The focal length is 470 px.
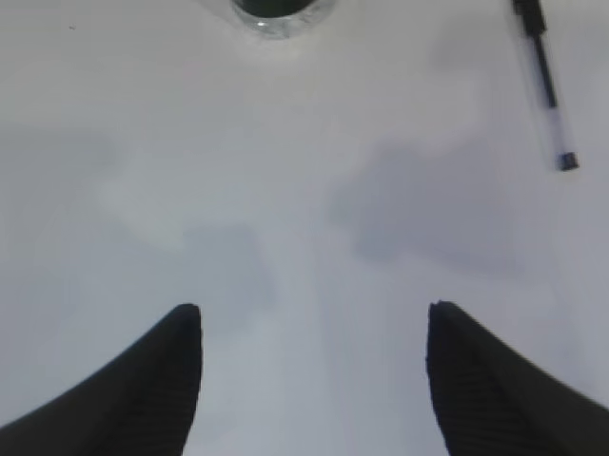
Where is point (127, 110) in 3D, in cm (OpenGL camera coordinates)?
(-10.7, 6.1, -28.3)

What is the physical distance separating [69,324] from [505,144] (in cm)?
26.3

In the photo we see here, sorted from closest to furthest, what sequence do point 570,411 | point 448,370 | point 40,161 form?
point 570,411 → point 448,370 → point 40,161

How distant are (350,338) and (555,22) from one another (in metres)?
0.22

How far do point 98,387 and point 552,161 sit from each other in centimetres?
25.7

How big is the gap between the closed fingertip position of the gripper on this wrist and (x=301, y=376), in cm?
14.1

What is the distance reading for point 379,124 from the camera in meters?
0.27

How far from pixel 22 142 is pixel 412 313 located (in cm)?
24.9

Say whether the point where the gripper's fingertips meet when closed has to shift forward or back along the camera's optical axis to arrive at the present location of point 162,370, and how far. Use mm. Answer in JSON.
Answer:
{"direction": "back", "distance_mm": 28}

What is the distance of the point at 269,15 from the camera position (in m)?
0.26

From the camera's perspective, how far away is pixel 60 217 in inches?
10.76

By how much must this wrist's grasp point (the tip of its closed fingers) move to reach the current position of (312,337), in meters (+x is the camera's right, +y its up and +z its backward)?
(0.002, -0.036, -0.132)

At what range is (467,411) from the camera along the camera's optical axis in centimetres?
9.3

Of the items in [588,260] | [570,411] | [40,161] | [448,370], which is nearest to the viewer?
[570,411]

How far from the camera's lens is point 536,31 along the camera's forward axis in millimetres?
270

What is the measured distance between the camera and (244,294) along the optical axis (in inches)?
10.19

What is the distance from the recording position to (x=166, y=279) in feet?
0.86

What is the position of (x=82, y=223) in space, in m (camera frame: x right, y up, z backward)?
(-0.129, -0.007, -0.272)

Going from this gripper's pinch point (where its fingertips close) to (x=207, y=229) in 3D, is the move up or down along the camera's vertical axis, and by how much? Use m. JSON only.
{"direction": "up", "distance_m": 0.022}

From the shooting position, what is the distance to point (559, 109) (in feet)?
0.87

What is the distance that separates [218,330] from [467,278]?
5.44 inches

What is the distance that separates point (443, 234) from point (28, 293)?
235 millimetres

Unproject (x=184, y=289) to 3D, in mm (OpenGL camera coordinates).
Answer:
(-68, -43, -261)

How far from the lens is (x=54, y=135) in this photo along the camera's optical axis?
28.3 cm

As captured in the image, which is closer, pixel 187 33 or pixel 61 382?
pixel 61 382

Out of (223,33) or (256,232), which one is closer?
(256,232)

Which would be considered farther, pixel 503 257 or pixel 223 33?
pixel 223 33
